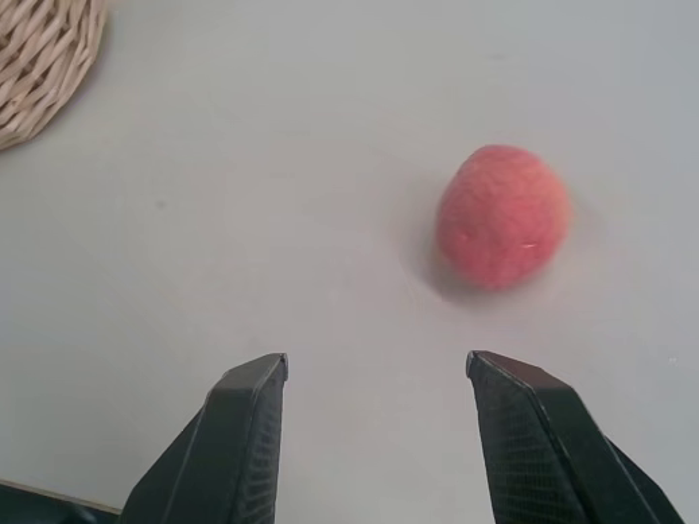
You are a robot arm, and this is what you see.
Find the distance between the peach and the camera. Tell me briefly. -> Close to 22.7 cm.
The peach less wide than 13 cm? Reply YES or NO. -> YES
